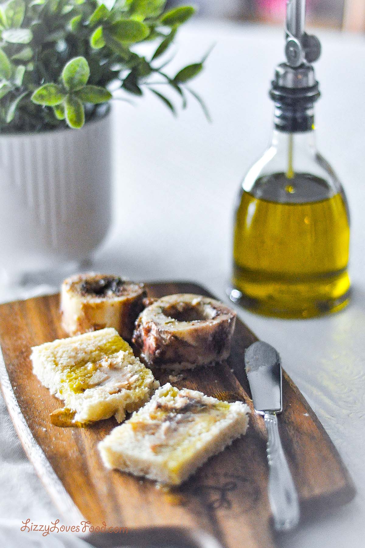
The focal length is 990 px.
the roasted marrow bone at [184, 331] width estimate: 2.0 inches
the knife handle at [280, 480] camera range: 22.6 inches
